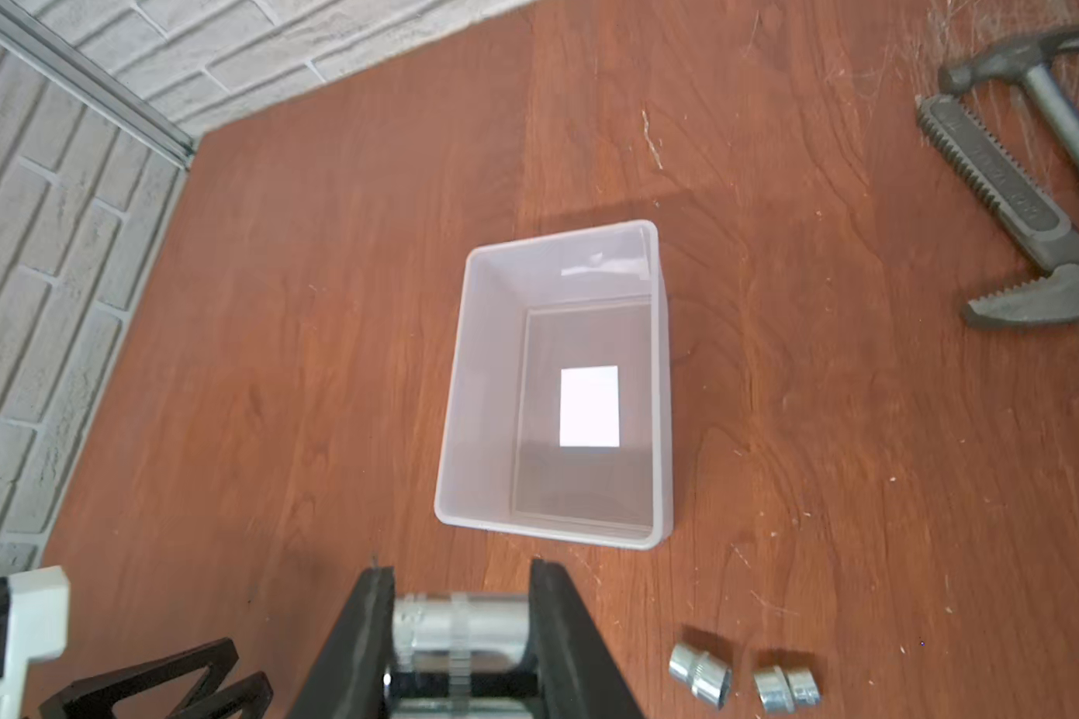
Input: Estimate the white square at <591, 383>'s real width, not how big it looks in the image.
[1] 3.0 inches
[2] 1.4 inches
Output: 2
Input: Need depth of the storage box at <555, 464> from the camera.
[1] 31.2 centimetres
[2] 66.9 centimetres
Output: 1
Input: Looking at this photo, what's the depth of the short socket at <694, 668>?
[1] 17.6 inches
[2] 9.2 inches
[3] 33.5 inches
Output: 2
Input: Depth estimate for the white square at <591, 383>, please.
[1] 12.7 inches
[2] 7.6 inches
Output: 1
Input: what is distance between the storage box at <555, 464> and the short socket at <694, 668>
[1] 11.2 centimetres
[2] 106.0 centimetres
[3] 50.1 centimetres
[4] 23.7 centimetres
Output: 1
